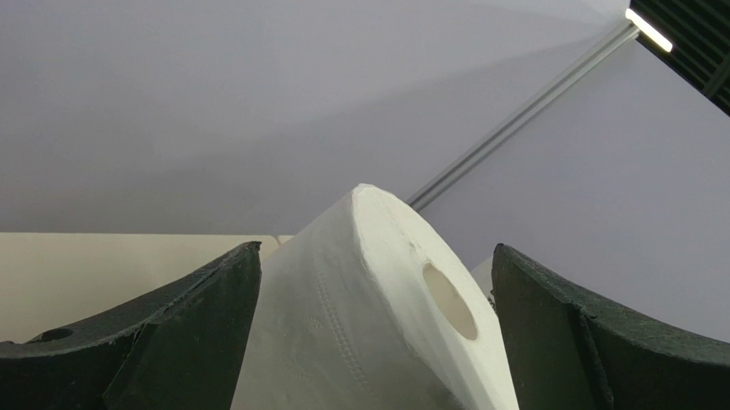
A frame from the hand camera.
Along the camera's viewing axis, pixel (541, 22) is 0.627 m out.
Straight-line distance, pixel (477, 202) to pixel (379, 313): 0.810 m.
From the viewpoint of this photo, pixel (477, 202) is 0.906 m away.
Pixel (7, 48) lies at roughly 0.274 m from the camera.
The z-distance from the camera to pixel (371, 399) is 0.129 m.
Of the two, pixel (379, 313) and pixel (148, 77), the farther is pixel (148, 77).
